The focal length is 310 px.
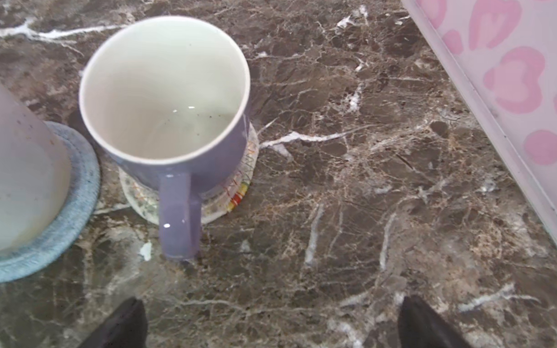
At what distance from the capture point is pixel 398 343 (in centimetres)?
21.3

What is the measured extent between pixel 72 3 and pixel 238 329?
318 millimetres

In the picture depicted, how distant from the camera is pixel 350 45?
296 mm

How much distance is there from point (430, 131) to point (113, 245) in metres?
0.27

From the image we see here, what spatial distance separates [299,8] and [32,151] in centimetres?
26.2

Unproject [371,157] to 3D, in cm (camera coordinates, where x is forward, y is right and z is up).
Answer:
(25.7, 7.7, 1.4)

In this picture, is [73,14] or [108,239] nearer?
[108,239]

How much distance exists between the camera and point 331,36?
299 mm

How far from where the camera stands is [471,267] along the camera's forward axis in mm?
234

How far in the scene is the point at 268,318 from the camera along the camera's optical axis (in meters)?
0.21

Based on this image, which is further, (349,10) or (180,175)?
(349,10)

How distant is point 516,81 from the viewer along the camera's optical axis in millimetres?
312

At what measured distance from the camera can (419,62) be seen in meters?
0.30

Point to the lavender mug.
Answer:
[167,111]

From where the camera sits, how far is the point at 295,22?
0.987 feet

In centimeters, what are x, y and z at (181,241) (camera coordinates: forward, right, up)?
(15.0, -4.7, -3.0)

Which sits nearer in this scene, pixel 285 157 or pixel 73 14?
pixel 285 157

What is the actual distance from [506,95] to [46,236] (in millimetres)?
432
